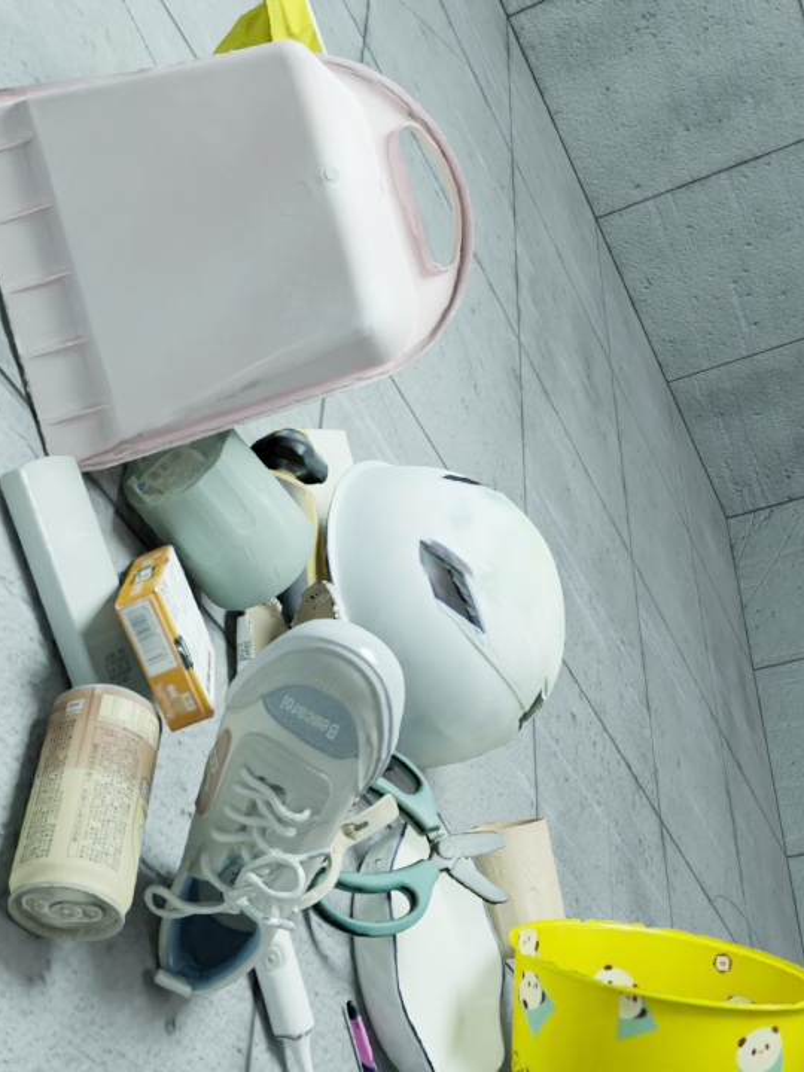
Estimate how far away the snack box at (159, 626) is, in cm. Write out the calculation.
Edges: (136, 558), (204, 720)
True span ≈ 9.8 cm
Span in pixels = √((204 − 136)² + (720 − 558)²) = 176 px
Focal length ≈ 1370 px
Distance = focal length × true span ÷ span in pixels = 1370 × 9.8 ÷ 176 = 76.3 cm
